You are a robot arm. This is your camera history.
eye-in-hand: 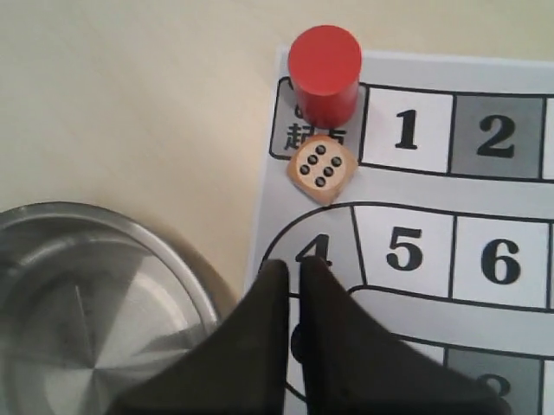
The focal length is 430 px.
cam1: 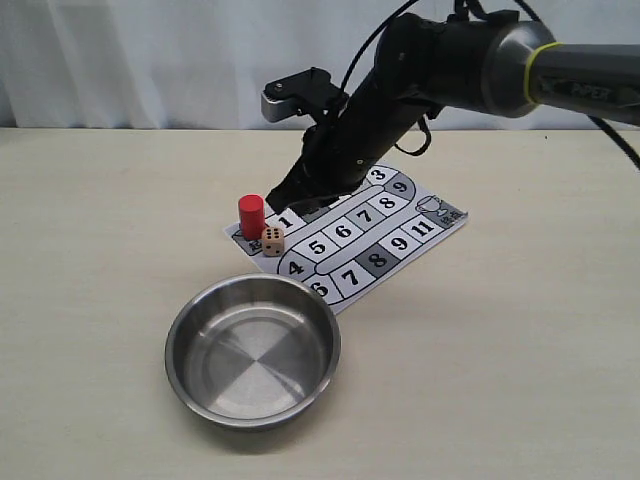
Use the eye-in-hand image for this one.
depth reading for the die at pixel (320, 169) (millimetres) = 214
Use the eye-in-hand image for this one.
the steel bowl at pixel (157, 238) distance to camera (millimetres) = 205
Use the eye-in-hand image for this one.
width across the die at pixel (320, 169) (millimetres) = 29
